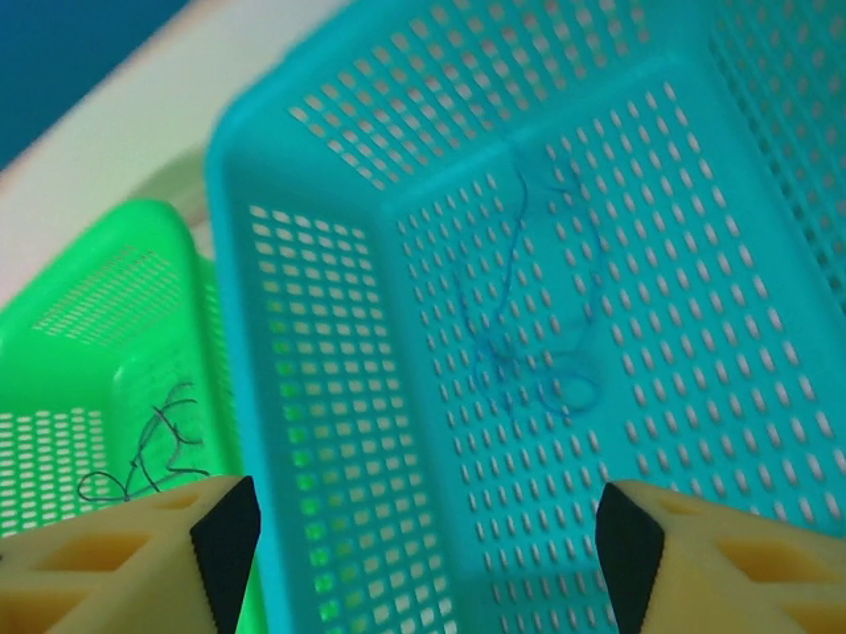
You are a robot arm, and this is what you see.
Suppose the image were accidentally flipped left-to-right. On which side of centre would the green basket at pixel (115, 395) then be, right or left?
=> Right
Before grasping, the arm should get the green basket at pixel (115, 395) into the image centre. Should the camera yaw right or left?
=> Left
